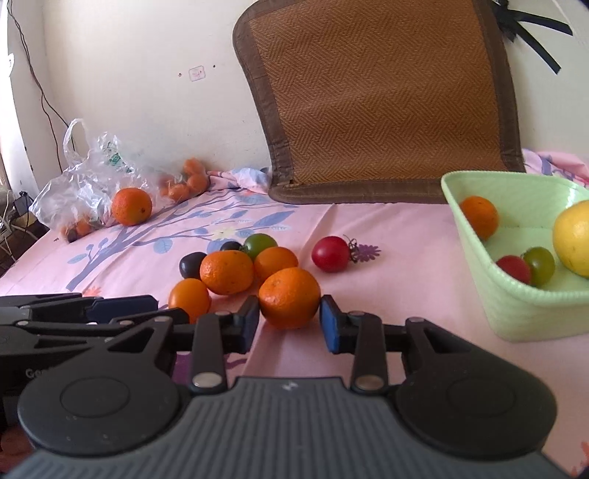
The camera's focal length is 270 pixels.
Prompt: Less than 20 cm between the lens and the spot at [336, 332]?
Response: yep

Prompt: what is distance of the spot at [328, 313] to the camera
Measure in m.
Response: approx. 0.113 m

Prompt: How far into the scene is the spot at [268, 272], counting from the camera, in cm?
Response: approx. 19.6 cm

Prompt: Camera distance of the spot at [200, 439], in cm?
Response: approx. 3.7 cm

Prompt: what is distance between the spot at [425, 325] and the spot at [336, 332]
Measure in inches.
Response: approx. 1.3 in

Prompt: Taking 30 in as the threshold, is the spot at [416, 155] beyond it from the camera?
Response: nope

